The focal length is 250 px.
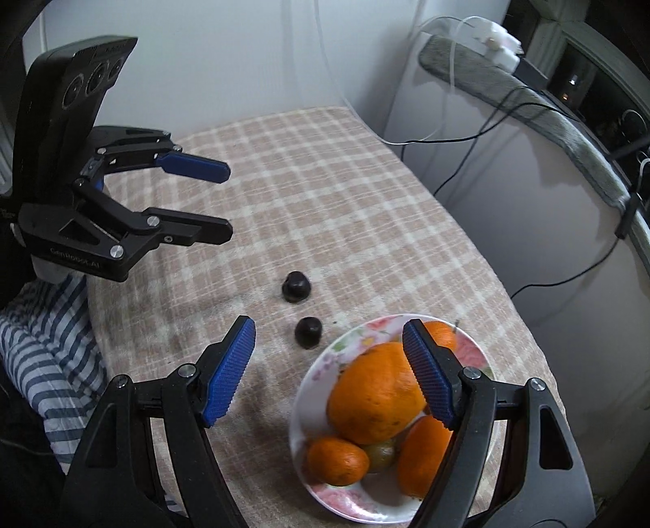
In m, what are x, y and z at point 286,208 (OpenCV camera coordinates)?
(-0.045, -0.053, 0.275)

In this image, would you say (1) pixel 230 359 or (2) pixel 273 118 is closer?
(1) pixel 230 359

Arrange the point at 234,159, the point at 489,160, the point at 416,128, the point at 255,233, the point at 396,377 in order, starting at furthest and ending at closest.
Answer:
the point at 416,128
the point at 489,160
the point at 234,159
the point at 255,233
the point at 396,377

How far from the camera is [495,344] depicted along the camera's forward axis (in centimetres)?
21.9

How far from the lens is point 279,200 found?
0.28 meters

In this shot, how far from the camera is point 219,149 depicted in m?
0.32

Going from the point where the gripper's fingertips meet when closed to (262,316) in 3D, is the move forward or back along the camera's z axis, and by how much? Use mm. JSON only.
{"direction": "forward", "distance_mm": 78}

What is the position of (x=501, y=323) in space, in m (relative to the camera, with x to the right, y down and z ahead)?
(0.205, 0.079, 0.233)

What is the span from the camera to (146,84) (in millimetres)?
224

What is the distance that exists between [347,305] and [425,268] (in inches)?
3.94

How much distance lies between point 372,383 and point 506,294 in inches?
9.63

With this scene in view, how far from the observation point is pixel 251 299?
0.703 feet

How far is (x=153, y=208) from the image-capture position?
11.1 centimetres

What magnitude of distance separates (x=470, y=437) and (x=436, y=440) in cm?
11.1

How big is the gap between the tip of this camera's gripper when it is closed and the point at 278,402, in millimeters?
97

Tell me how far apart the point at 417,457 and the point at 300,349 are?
0.13 meters

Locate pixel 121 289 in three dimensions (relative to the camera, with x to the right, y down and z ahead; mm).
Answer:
(-213, 35, 192)

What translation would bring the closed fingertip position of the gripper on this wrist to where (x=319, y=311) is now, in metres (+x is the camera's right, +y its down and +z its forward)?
(-0.007, 0.013, 0.090)

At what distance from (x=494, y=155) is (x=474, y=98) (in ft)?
0.35

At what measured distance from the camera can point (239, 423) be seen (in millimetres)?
156

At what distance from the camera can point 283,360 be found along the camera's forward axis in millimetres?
190

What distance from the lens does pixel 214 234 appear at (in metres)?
0.14

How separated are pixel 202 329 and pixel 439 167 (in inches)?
19.48

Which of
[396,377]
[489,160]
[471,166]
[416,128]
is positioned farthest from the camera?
[416,128]

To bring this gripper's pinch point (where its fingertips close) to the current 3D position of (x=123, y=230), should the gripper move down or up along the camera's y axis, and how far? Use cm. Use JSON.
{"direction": "up", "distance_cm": 5.0}

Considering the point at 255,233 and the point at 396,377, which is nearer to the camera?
the point at 396,377

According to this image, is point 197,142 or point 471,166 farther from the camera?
point 471,166
